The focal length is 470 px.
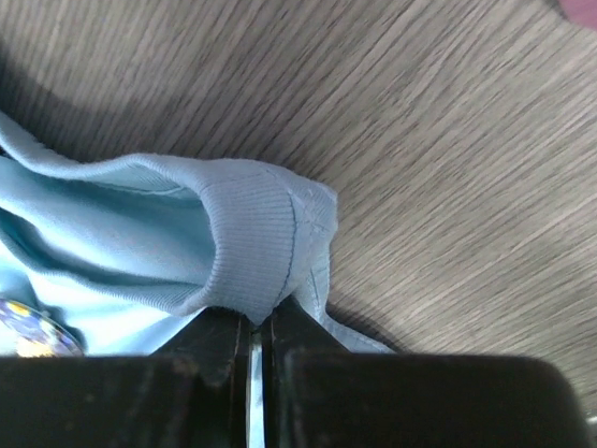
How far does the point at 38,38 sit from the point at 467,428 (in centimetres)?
13.6

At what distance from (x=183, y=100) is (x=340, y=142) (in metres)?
0.045

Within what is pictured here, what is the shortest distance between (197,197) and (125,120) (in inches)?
1.20

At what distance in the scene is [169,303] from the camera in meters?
0.142

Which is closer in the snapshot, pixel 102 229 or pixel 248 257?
pixel 248 257

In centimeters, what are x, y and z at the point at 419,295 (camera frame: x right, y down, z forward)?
(4.0, 2.4, 15.7)

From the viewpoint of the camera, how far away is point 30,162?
0.421ft

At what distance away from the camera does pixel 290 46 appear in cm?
11.3

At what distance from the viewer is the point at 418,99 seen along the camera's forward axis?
11.7 cm

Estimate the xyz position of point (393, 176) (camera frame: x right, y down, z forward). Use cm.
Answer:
(2.6, -1.3, 13.1)

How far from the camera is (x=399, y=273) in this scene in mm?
152

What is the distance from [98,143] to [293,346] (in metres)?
0.094

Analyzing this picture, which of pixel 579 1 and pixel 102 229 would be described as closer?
pixel 579 1

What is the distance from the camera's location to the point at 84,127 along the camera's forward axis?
0.135 metres

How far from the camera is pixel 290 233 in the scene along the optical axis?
11.1 cm

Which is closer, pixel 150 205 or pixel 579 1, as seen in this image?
pixel 579 1

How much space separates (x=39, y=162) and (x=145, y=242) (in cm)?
3.8

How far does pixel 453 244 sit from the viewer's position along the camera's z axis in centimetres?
14.2

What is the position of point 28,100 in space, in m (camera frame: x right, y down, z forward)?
(-0.080, -0.037, 0.132)

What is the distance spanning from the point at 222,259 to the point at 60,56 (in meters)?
0.074

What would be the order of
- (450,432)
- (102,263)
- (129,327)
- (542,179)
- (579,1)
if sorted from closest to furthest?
1. (450,432)
2. (579,1)
3. (542,179)
4. (102,263)
5. (129,327)

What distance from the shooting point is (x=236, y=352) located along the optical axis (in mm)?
79

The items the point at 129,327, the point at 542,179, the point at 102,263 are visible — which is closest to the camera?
the point at 542,179
